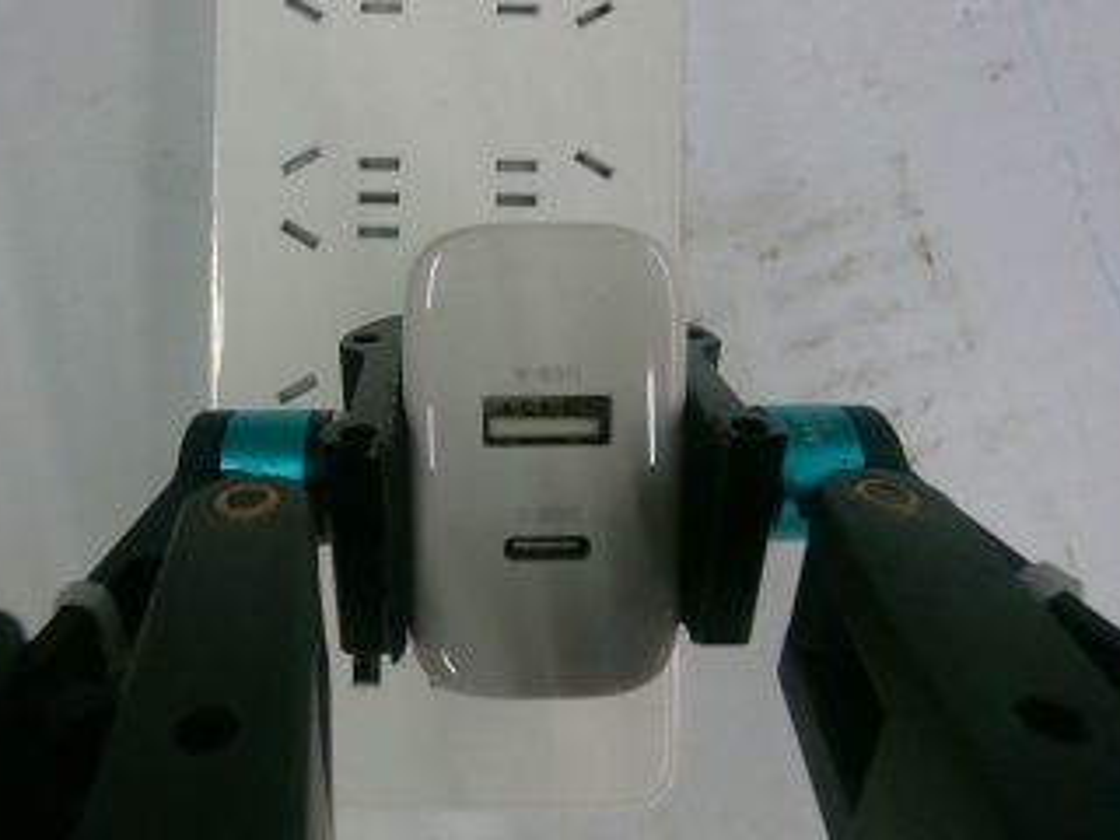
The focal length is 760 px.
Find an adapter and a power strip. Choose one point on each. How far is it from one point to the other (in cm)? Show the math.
Adapter: at (540, 309), depth ≈ 9.2 cm
Power strip: at (421, 117), depth ≈ 13.9 cm
Gap in the image plane ≈ 4.5 cm
Depth gap = 13.9 - 9.2 = 4.7 cm
Straight-line distance = √(gap in the image plane² + depth gap²) = √(4.5² + 4.7²) = 6.5 cm
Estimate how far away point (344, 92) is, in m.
0.139
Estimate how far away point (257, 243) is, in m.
0.138
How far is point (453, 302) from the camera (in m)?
0.092
